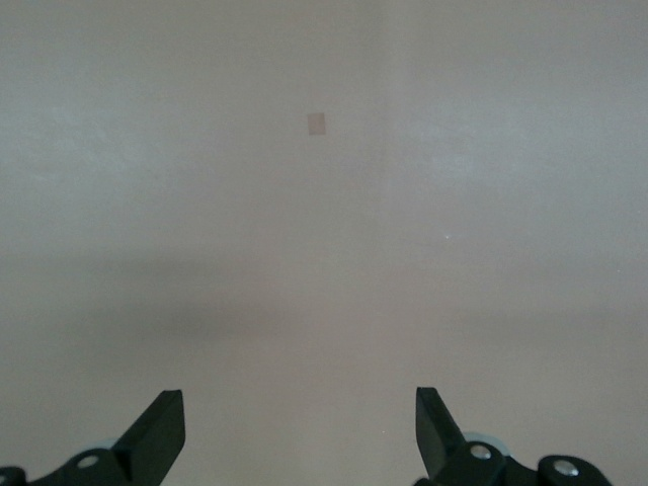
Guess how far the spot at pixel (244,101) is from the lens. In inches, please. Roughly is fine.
Estimated at 21 inches.
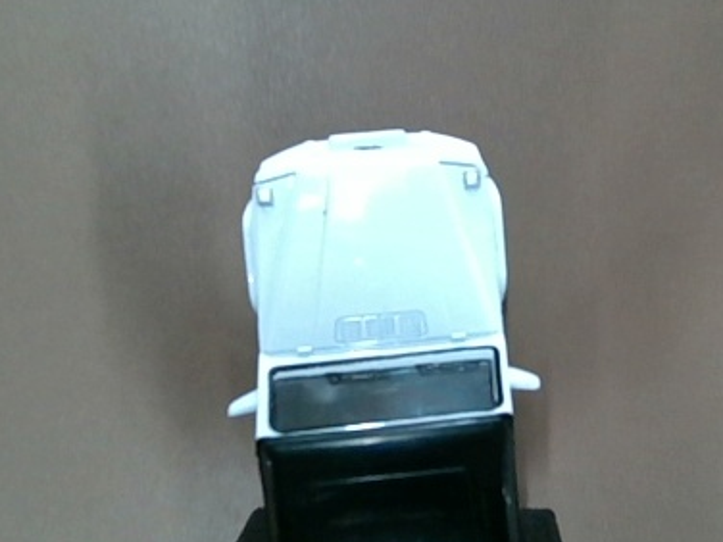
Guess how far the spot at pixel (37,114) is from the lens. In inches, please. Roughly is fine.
Estimated at 7 inches.
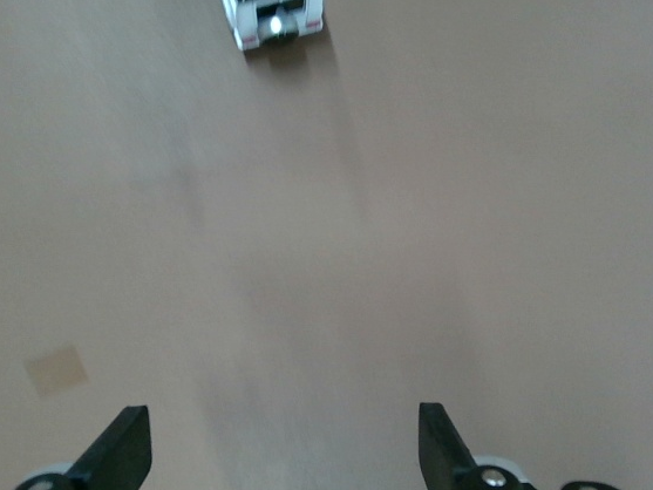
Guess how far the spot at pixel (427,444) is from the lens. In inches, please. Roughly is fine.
Estimated at 5 inches.
